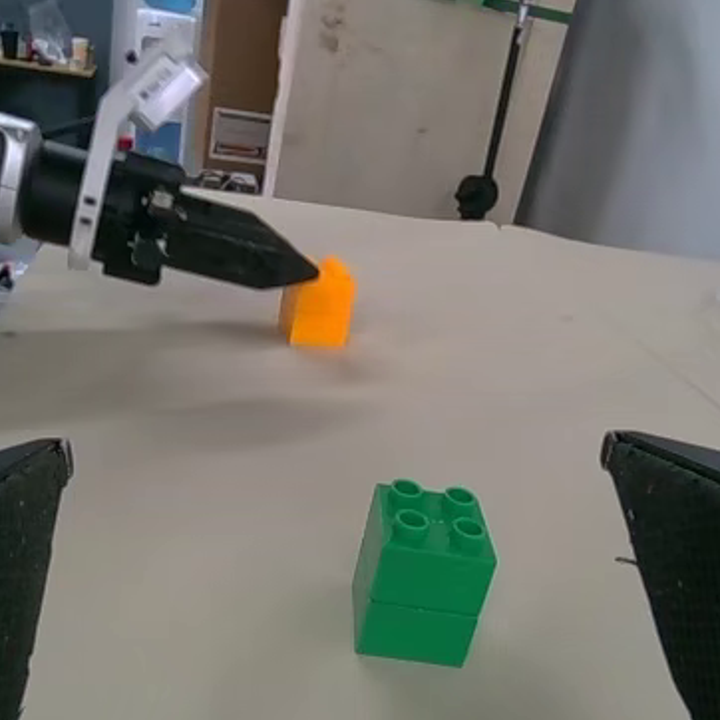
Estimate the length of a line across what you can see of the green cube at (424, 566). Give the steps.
Actual size ≈ 4.8 cm
Edge pixels: (411, 660), (436, 493)
Apparent size = sqrt((436 - 411)^2 + (660 - 493)^2) = 169 px
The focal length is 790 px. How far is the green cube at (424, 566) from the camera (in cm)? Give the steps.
Depth = focal length * actual size / apparent size = 790 * 4.8 / 169 = 22.4 cm
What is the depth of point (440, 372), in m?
0.413
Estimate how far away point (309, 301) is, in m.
0.406
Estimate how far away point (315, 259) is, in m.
0.565
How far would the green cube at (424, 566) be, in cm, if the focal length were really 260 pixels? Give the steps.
Depth = focal length * actual size / apparent size = 260 * 4.8 / 169 = 7.4 cm
